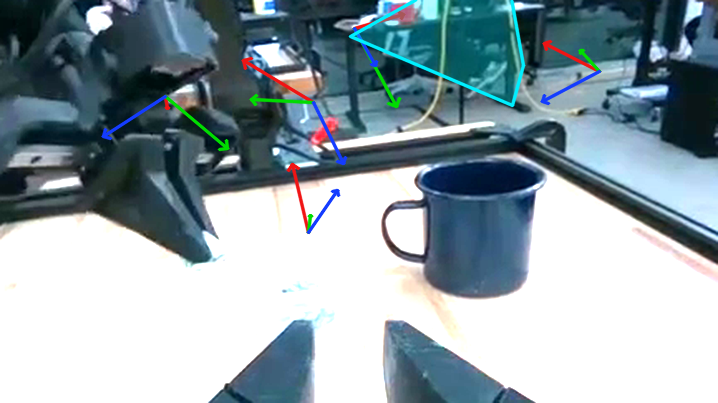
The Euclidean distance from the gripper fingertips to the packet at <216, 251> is 21.5 cm.
